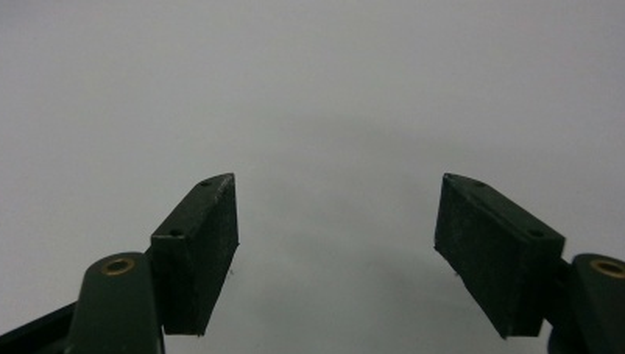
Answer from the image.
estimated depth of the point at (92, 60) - 0.198 m.
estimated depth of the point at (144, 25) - 0.218 m.
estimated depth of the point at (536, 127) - 0.159 m.
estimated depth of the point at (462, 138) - 0.156 m.
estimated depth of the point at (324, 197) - 0.139 m.
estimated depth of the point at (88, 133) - 0.163 m.
